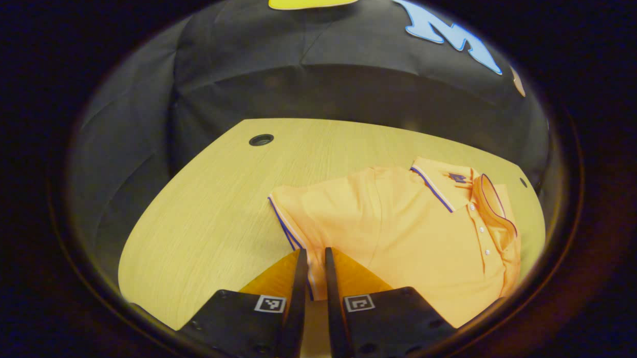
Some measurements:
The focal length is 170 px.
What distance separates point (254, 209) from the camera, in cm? roughly 19.7 centimeters
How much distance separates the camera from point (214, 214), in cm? roughly 18.6 centimeters
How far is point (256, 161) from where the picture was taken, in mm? roughly 286 millimeters
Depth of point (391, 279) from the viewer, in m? roughly 0.121 meters
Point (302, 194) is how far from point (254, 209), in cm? roughly 6.7 centimeters
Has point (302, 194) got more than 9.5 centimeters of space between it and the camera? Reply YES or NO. YES
